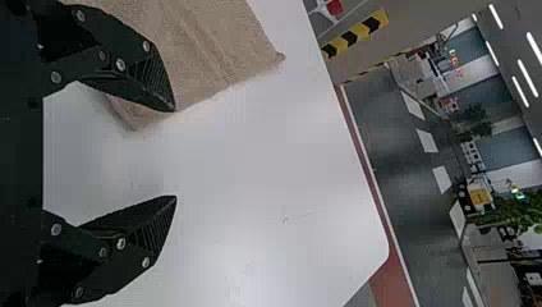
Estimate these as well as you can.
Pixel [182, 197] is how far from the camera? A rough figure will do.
About 11 inches

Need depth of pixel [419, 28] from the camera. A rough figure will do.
About 91 inches

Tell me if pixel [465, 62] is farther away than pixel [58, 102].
Yes

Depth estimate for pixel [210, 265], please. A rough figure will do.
About 10 inches

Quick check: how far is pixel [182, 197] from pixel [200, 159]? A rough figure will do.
About 2 inches

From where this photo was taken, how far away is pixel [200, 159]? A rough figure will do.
About 12 inches

